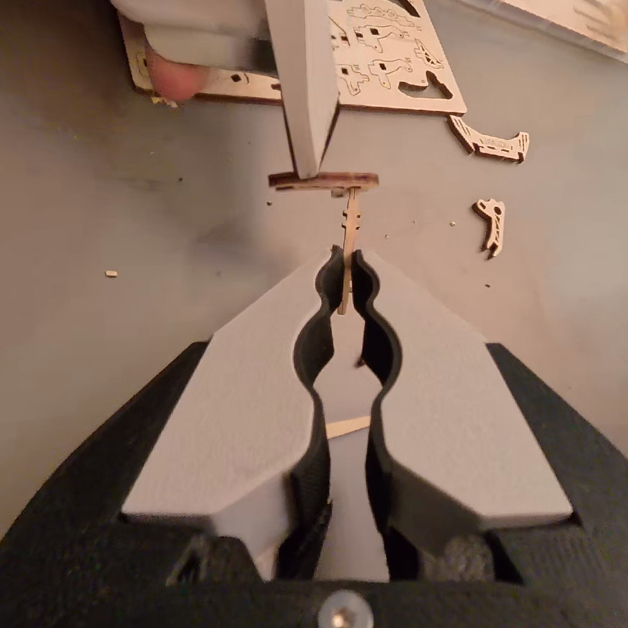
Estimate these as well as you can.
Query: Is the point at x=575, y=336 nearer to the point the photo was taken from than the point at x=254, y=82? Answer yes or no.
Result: No.
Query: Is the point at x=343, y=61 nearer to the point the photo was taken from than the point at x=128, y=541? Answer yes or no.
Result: No.
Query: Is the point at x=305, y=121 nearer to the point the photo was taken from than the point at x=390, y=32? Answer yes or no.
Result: Yes.
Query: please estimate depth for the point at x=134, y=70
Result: The camera sees the point at x=134, y=70 at a depth of 175 mm.
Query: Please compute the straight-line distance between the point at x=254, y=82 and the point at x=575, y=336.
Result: In the real scene, the point at x=254, y=82 and the point at x=575, y=336 are separated by 194 mm, point to point.
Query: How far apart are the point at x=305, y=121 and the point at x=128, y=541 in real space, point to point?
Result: The distance separating the point at x=305, y=121 and the point at x=128, y=541 is roughly 111 mm.
